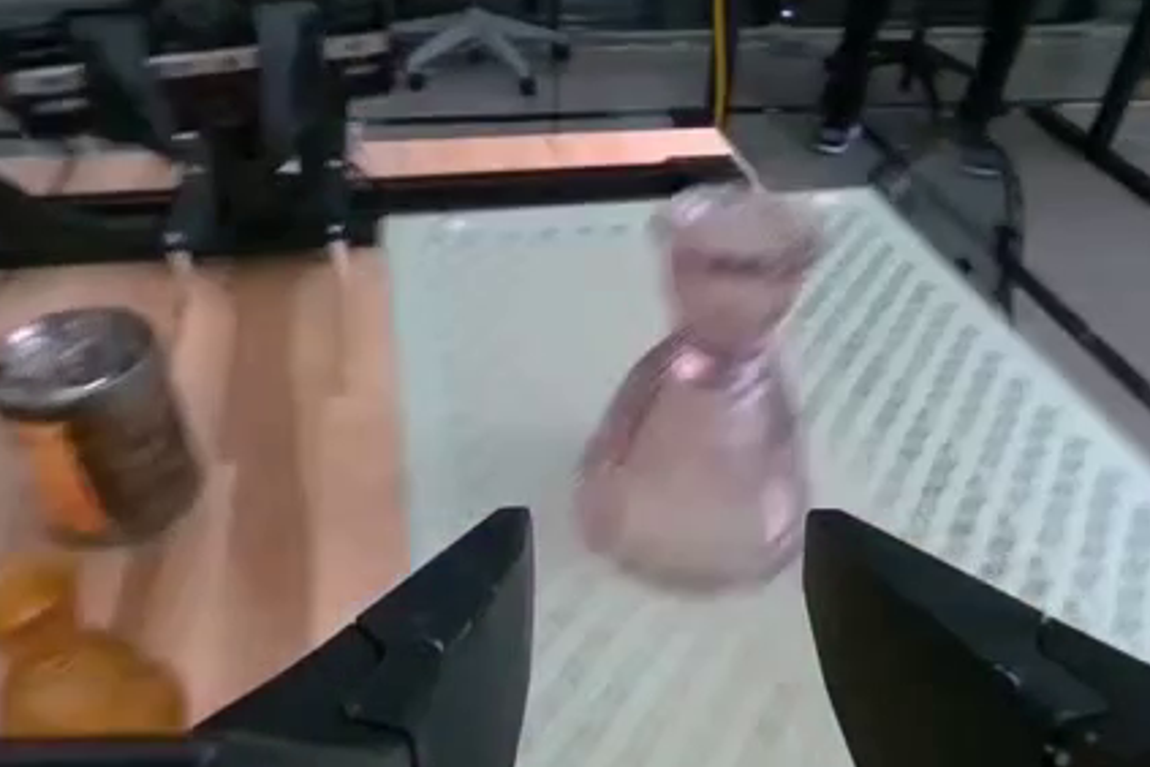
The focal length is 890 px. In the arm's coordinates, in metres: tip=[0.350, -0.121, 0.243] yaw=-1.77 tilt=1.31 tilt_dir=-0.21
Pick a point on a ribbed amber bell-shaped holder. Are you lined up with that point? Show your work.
Ribbed amber bell-shaped holder: pixel (85, 689)
Where the gripper would land if it went straight down: below the image
Gap right in the image ≈ -0.195 m
Gap up in the image ≈ 0.120 m
Image right, in the arm's axes = (cos(yaw), sin(yaw)) = (cos(-1.77), sin(-1.77)) = (-0.198, -0.980)
Image up, in the arm's axes = (-sin(yaw), cos(yaw)) = (0.980, -0.198)
Move = gap right × image right + gap up × image up = -0.195 × (-0.198, -0.980) + 0.120 × (0.980, -0.198) = (0.156, 0.167) m
Target = tip + move = (0.350, -0.121) + (0.156, 0.167) = (0.506, 0.046) m
Distance to move = √(0.156² + 0.167²) = 0.229 m
Lined up (within 0.02 m)? 0.229 ≥ 0.02, so no
